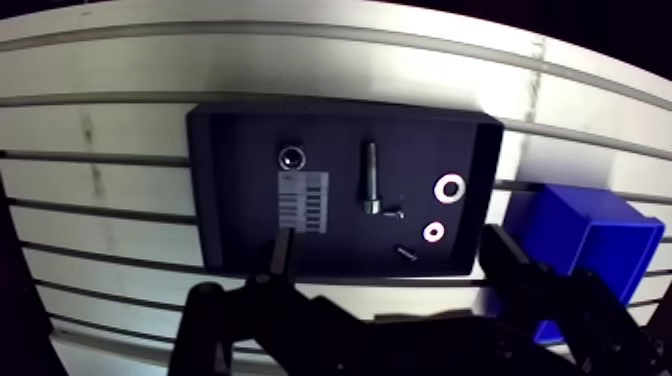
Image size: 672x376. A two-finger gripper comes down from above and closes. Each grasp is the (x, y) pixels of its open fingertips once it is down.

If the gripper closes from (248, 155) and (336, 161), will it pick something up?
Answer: Yes

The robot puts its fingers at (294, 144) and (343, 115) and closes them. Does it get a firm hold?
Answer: No

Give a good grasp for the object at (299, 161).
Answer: [[265, 152], [320, 153]]

